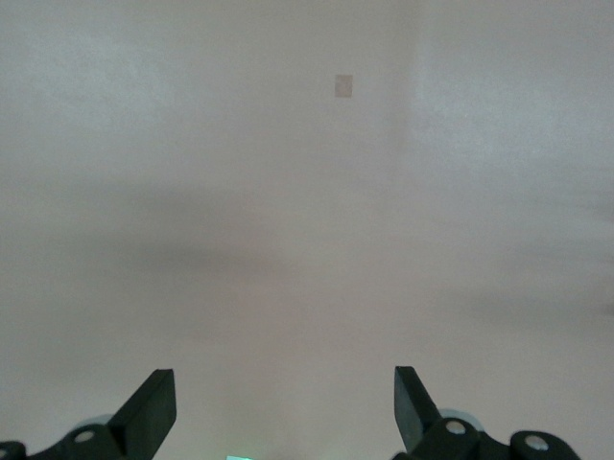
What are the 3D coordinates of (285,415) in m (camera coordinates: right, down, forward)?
(-0.042, 0.308, 0.627)

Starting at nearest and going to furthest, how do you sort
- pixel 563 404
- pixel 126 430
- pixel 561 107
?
pixel 126 430
pixel 561 107
pixel 563 404

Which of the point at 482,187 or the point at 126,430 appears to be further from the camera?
the point at 482,187

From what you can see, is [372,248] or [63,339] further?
[63,339]

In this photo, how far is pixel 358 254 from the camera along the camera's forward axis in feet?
1.858

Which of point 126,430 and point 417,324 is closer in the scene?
point 126,430

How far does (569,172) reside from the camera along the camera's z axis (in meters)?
0.531

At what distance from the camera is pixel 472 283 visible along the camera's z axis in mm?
570

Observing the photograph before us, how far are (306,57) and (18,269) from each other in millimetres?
557

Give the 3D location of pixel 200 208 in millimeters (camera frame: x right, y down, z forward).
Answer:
(-164, -39, 560)

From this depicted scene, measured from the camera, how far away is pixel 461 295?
0.574 m

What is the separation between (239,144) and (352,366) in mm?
392

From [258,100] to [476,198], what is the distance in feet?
1.136

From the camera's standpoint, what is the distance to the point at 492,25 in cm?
49.6

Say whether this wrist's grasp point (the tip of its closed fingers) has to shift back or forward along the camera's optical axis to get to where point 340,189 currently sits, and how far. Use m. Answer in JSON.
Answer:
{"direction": "forward", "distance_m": 0.383}

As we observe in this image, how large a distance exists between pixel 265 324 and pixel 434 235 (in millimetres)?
297

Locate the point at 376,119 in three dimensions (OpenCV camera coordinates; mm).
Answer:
(94, -163, 526)

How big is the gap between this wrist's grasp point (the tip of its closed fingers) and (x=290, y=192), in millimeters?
406

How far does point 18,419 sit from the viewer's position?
2.120 ft

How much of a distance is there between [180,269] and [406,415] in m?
0.508

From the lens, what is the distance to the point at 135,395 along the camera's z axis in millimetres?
127

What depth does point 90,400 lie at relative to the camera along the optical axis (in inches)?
24.96

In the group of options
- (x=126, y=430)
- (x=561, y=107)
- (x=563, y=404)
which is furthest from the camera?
(x=563, y=404)

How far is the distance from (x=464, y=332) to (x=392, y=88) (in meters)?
0.387

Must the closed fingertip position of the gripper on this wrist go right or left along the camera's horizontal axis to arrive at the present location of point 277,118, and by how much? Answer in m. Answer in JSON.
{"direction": "left", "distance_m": 0.036}

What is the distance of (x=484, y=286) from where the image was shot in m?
0.570

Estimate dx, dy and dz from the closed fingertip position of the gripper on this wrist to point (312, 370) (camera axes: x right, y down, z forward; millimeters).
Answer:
(14, 161, 444)
